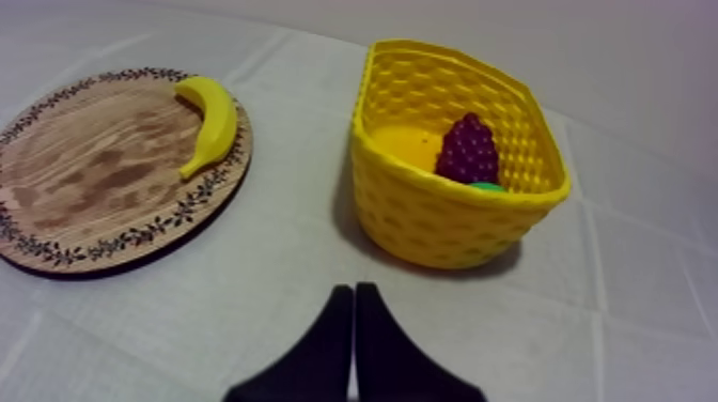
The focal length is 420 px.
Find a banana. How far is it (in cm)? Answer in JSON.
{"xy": [200, 90], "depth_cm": 38.8}
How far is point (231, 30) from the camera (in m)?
0.57
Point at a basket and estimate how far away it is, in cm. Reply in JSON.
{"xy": [445, 223], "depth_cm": 28.1}
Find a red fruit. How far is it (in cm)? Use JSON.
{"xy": [467, 165], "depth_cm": 38.1}
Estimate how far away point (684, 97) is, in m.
0.53
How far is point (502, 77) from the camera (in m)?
0.41
